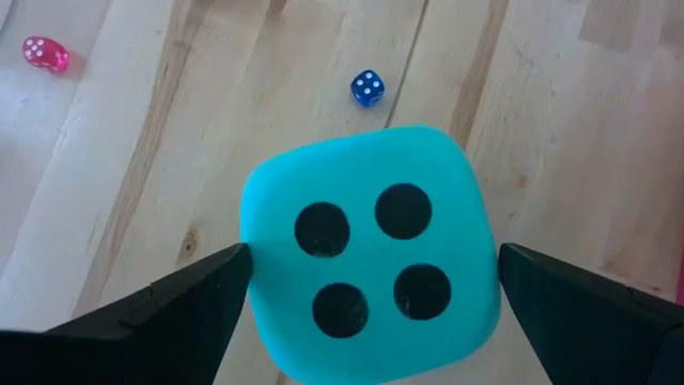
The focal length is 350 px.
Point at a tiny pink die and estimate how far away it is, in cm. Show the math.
Position in the image: (45, 54)
Endpoints: (40, 69), (51, 39)
Size in pixels = sqrt((51 - 40)**2 + (69 - 39)**2) = 32 px
True size ~ 1.7 cm
Distance from the camera = focal length * true size / size in pixels = 350 * 1.7 / 32 = 18.6 cm
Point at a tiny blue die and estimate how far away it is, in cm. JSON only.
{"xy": [367, 88], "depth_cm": 18.0}
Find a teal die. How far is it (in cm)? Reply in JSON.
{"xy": [257, 224], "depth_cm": 11.0}
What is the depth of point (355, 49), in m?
0.195
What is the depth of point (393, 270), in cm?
10.6
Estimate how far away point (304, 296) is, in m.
0.106
